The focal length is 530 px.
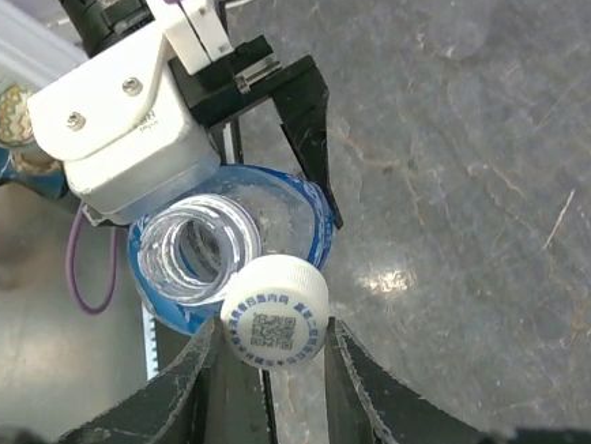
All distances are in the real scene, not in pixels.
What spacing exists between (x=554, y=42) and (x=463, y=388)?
384 millimetres

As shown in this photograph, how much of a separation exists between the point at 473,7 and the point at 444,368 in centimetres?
35.8

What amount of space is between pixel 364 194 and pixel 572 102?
23.4cm

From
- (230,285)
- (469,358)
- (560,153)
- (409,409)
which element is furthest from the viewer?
(560,153)

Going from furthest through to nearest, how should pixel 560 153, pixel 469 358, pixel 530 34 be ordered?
1. pixel 530 34
2. pixel 560 153
3. pixel 469 358

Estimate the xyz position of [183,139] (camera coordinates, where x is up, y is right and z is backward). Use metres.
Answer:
(0.023, -0.032, -0.153)

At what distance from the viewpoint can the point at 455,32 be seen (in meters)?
0.58

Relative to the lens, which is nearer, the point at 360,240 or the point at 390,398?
the point at 390,398

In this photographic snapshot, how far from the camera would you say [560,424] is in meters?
0.47

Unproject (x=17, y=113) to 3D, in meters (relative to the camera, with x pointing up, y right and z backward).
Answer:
(0.135, -0.347, -0.663)

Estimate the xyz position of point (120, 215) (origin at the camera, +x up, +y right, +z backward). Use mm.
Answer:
(2, -55, -167)

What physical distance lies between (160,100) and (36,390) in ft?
1.82

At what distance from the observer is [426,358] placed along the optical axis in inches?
20.17

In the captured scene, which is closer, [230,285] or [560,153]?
[230,285]

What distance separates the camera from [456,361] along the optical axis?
0.51m

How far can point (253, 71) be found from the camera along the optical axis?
8.27 inches

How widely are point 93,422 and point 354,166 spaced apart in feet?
1.75

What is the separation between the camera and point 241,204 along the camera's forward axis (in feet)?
0.51

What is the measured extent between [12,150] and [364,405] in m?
0.65

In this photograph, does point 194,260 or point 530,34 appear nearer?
point 194,260

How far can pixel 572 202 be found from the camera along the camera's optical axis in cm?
53.2

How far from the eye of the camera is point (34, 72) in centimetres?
43.8

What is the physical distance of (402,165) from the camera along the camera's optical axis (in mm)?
584
